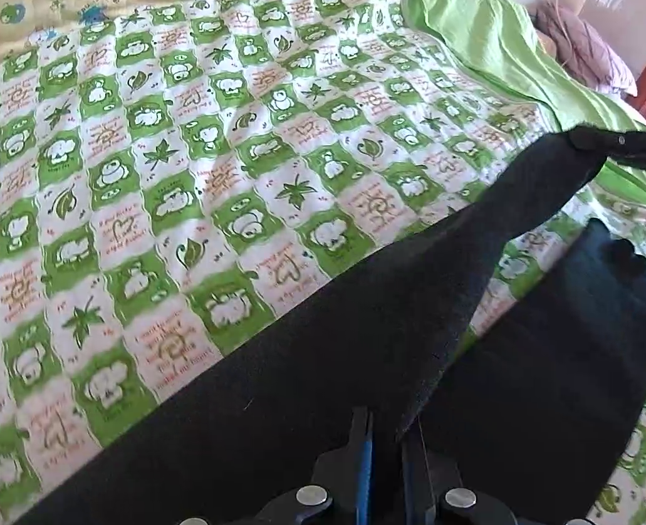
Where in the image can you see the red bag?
I'd need a view that shows the red bag, and this one doesn't.
Where in the image do you see the pants, and how far from the camera (in millimeters)?
(332,376), 164 millimeters
Kindly provide the distance between the green-checked quilt seen at (144,182) and the point at (105,243).
~57 millimeters
